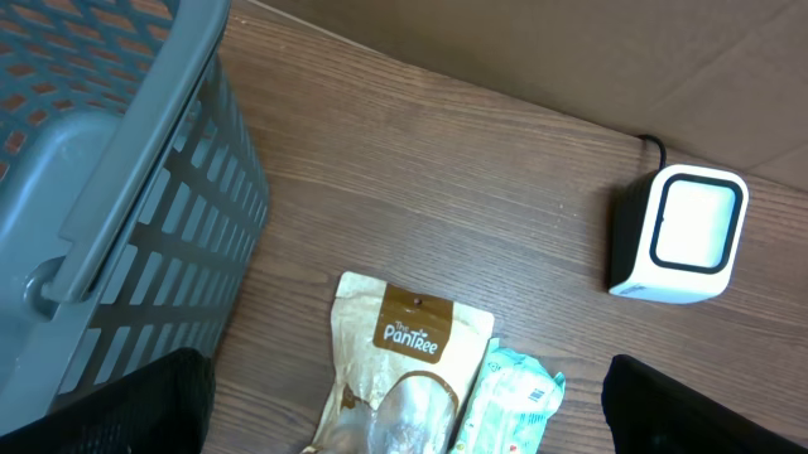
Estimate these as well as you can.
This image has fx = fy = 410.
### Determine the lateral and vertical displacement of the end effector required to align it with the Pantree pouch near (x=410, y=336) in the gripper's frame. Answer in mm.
5 mm right and 177 mm down

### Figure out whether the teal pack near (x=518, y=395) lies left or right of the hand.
Right

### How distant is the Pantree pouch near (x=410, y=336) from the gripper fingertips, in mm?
Roughly 280 mm

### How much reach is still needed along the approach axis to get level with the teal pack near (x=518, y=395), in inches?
Roughly 7.8 in

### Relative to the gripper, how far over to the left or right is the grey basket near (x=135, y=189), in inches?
3.9 in left

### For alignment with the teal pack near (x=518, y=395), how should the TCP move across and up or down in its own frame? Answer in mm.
103 mm right and 229 mm down

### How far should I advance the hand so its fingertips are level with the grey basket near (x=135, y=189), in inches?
Roughly 2.7 in

